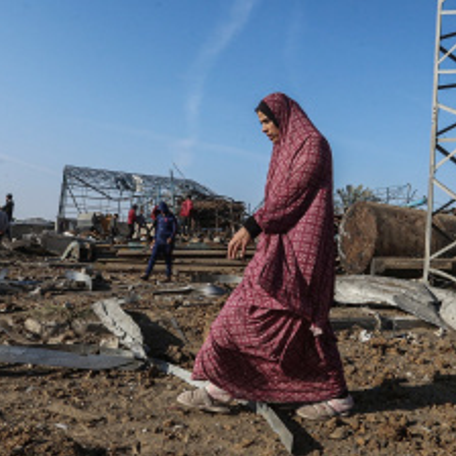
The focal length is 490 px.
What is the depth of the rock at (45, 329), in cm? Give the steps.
Opposite edges: (24, 323), (59, 328)
Real size ≈ 31.2 cm
Size in pixels = sqrt((59 - 24)^2 + (328 - 323)^2) = 35 px
Depth = focal length * real size / size in pixels = 490 * 31.2 / 35 = 436.8 cm
